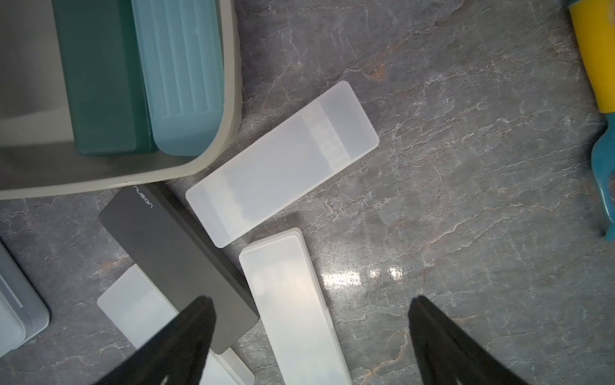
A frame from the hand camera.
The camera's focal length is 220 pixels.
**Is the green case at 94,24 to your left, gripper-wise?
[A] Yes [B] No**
[A] Yes

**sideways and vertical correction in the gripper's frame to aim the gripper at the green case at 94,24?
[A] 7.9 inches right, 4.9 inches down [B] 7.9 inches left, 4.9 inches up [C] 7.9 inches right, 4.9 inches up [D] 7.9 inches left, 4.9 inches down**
[B] 7.9 inches left, 4.9 inches up

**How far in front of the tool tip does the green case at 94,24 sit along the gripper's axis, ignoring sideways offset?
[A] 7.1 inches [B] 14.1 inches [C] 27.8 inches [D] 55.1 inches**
[A] 7.1 inches

